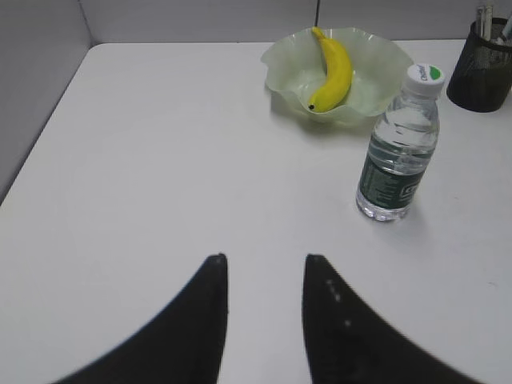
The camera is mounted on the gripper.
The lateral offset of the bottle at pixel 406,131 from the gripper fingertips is 12.8 centimeters to the right.
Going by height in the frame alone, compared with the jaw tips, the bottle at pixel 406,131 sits higher.
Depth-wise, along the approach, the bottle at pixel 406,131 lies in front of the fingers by 24.2 centimeters.
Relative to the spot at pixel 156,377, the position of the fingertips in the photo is higher.
